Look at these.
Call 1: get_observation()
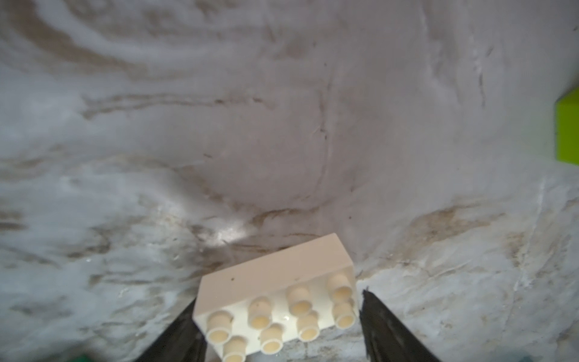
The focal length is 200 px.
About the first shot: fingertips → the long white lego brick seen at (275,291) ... 1.1 inches.
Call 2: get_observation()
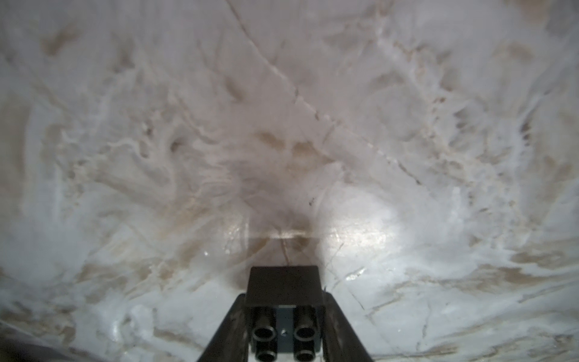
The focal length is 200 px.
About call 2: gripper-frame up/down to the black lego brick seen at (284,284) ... 0.7 inches up.
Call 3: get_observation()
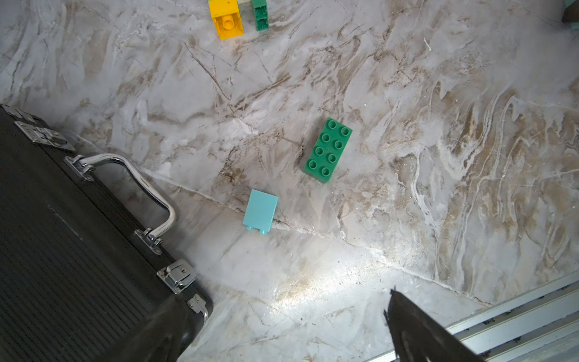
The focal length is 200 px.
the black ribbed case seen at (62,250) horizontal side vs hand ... Left.
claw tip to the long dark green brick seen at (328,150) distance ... 6.7 inches.
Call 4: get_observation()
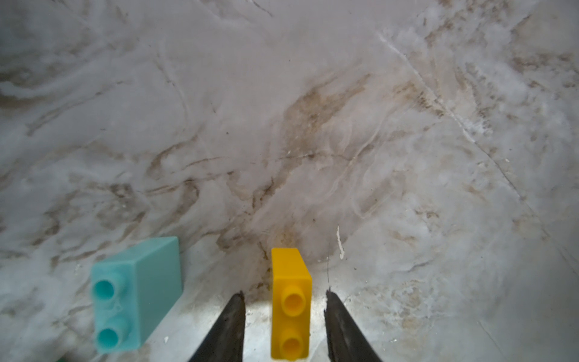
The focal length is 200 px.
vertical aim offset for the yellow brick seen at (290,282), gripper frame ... 0.9 inches up.
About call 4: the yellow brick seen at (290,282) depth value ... 3.1 inches.
